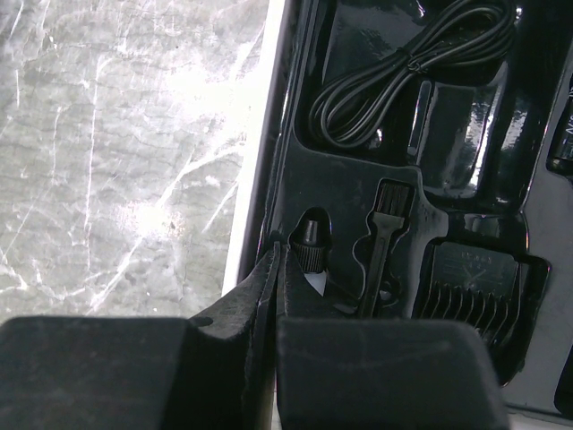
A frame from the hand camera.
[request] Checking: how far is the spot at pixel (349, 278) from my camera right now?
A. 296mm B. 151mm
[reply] B. 151mm
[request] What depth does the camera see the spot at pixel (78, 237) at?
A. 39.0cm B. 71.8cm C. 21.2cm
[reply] C. 21.2cm
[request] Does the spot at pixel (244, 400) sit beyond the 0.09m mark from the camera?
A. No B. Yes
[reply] A. No
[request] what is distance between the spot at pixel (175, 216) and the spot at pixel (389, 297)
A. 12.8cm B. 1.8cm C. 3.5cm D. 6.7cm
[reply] A. 12.8cm
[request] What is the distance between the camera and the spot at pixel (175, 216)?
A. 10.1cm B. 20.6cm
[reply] B. 20.6cm
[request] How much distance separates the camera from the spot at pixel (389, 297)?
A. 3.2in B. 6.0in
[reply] B. 6.0in
